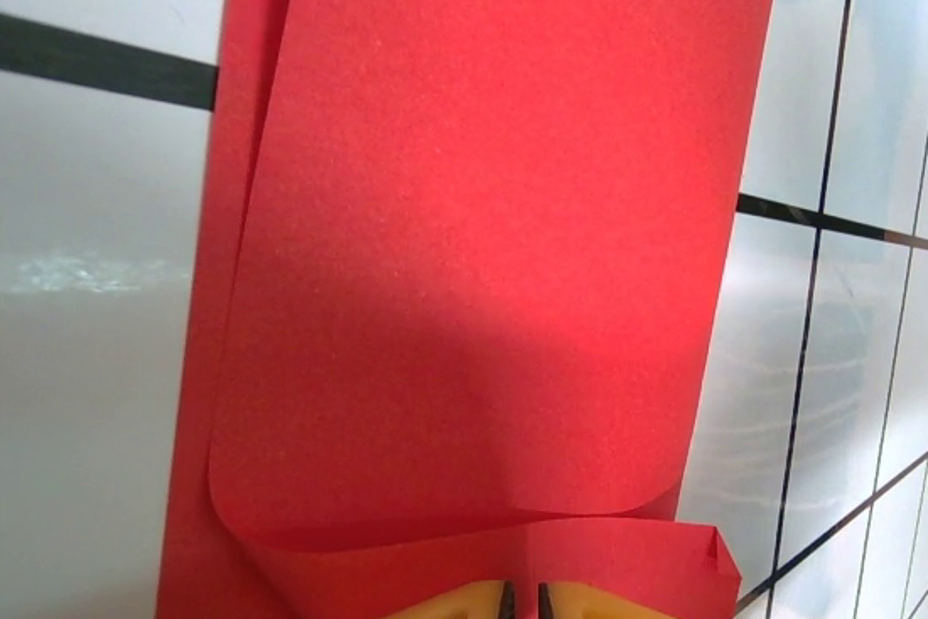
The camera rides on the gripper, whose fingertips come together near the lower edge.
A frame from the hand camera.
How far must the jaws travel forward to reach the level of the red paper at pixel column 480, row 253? 1.4 centimetres.
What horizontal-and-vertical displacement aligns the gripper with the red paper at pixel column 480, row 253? 0.6 centimetres to the left / 4.8 centimetres up.
